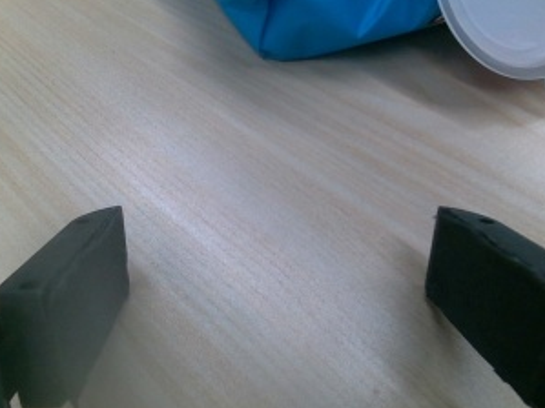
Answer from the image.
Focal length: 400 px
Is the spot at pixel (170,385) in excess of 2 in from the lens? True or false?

True

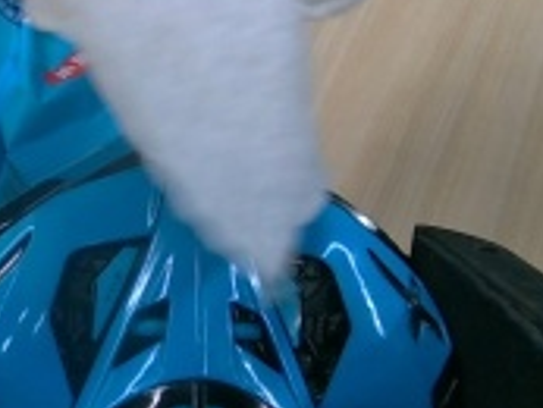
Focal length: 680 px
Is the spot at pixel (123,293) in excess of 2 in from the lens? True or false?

True

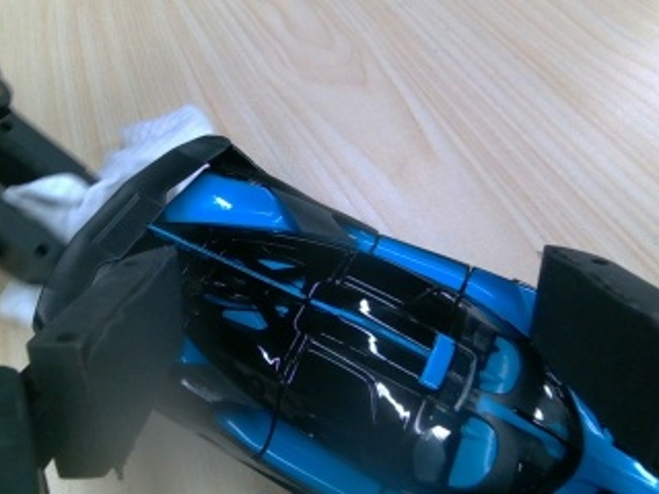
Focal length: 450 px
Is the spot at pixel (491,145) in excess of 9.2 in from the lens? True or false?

False

